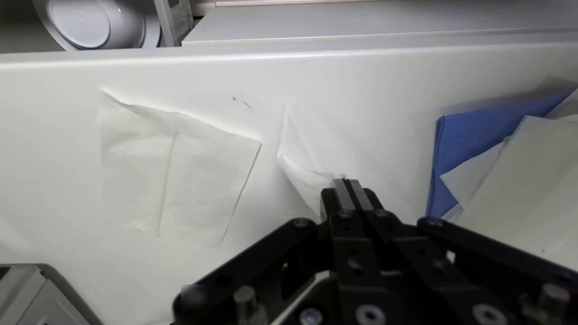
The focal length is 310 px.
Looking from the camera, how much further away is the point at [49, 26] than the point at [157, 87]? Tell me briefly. 14.7 cm.
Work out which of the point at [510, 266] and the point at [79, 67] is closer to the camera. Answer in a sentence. The closer one is the point at [510, 266].
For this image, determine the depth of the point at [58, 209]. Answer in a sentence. It's about 38.0 cm away.
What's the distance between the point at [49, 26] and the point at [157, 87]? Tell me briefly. roughly 28.3 cm
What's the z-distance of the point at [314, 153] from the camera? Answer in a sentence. Its depth is about 32.6 cm.
